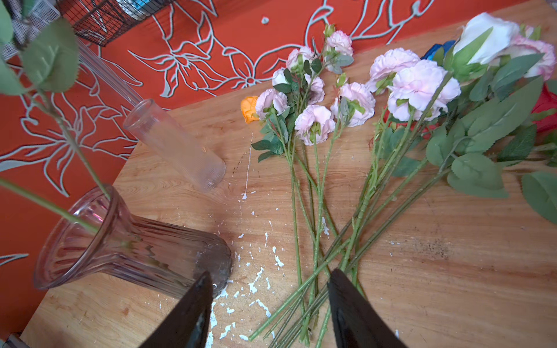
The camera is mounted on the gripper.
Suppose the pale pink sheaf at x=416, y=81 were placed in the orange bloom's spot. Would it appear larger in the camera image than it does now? no
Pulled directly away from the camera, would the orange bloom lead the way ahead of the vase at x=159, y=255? yes
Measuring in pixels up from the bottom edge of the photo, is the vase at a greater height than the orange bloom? no
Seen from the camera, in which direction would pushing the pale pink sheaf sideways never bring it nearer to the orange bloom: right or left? right
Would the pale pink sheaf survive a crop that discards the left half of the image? yes
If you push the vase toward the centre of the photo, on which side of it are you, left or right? left
